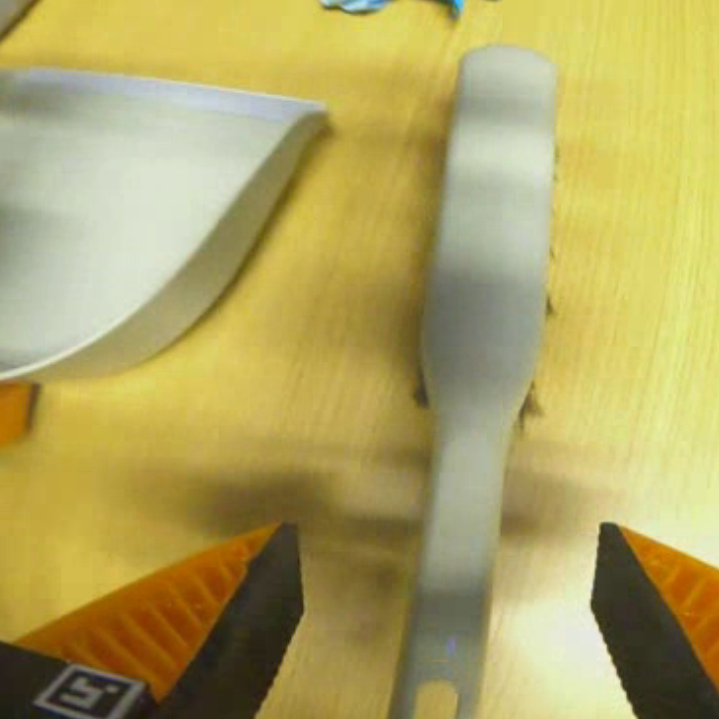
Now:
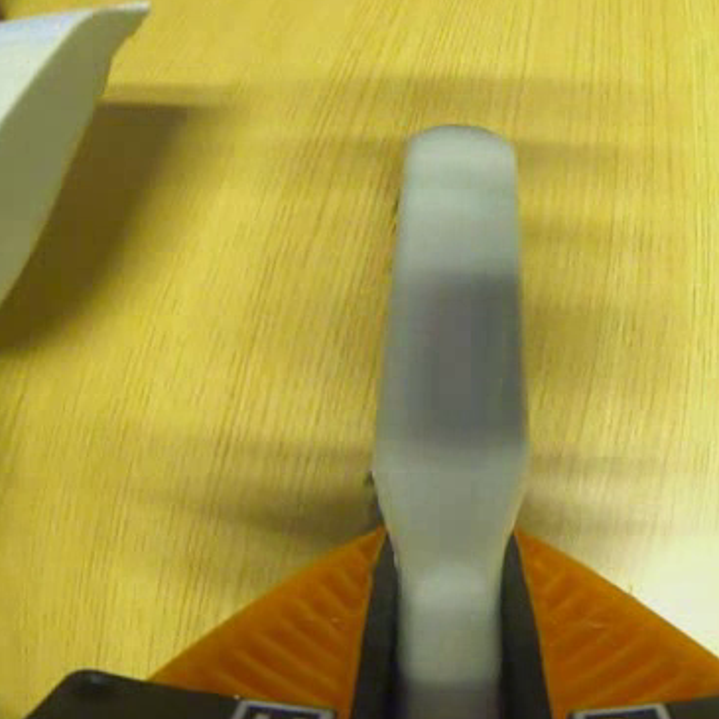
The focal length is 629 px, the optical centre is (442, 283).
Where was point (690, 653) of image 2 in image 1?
on the gripper
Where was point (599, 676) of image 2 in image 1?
on the gripper
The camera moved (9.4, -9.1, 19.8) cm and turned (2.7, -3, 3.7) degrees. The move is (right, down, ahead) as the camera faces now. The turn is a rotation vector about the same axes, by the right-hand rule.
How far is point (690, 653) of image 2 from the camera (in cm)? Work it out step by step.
In image 1: it moves with the camera, so can't triangulate
Depth by eye ≈ 8.6 cm
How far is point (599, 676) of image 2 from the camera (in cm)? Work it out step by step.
In image 1: it moves with the camera, so can't triangulate
Depth by eye ≈ 8.2 cm
